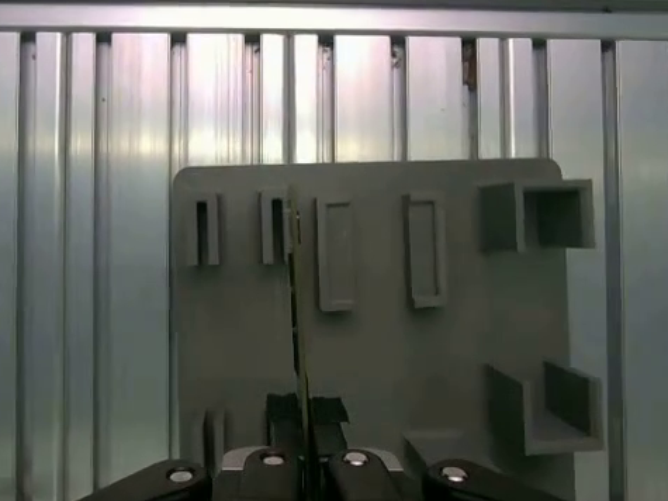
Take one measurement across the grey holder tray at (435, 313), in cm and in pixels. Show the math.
Actual size ≈ 20.7 cm
Edge pixels: (174, 337), (567, 328)
Size in the image = sqrt((567 - 174)^2 + (337 - 328)^2) = 393 px
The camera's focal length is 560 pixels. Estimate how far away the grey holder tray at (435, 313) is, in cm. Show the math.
Depth = focal length * actual size / size in the image = 560 * 20.7 / 393 = 29.5 cm
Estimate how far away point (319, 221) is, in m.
0.279
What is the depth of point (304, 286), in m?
0.285
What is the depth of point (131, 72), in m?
0.297
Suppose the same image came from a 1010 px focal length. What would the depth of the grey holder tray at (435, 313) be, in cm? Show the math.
Depth = focal length * actual size / size in the image = 1010 * 20.7 / 393 = 53.2 cm
